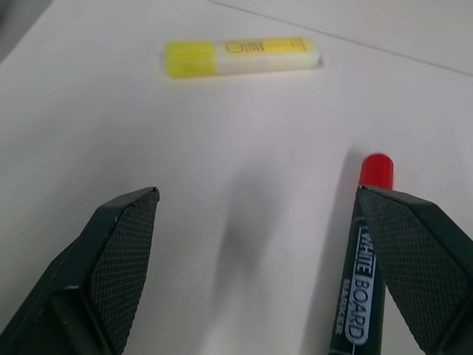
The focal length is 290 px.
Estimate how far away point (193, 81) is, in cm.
19.7
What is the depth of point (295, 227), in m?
0.145
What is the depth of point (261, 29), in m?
0.241
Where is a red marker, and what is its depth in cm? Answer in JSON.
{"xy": [357, 333], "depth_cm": 11.2}
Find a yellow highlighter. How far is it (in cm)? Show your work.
Location: (193, 58)
Edges: (166, 59), (319, 55)
Size in pixels = √((319 − 166)² + (59 − 55)²) = 153 px
Actual size ≈ 11.0 cm
Distance = focal length × actual size / size in pixels = 290 × 11.0 / 153 = 20.8 cm
